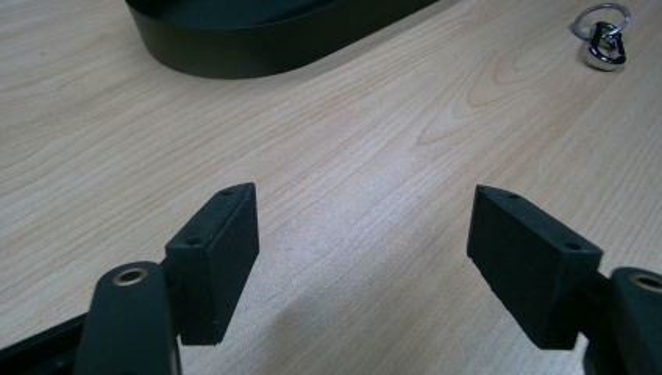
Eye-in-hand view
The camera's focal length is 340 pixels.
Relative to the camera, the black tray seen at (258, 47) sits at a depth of 8 inches.
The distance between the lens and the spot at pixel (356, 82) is 8 inches.
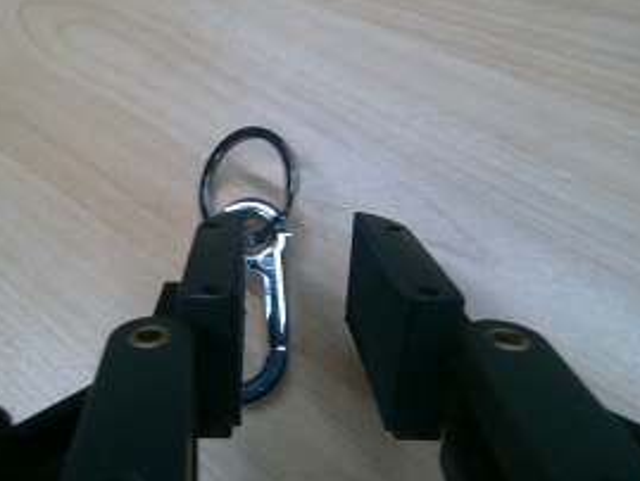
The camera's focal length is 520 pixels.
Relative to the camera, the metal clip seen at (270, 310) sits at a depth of 5 inches.
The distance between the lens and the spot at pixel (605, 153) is 5 inches.
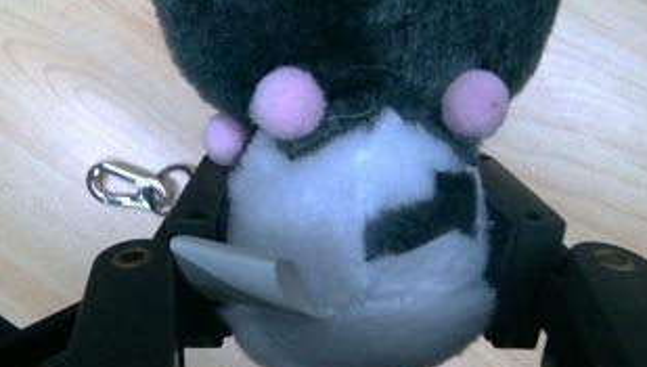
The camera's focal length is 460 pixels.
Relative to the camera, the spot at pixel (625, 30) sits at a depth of 9 inches.
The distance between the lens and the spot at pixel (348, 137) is 3 inches.
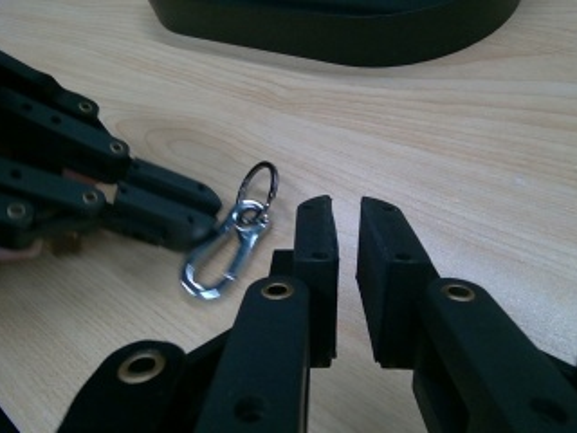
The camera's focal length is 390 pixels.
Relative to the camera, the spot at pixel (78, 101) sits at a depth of 7 inches.
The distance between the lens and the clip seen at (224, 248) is 7 inches.
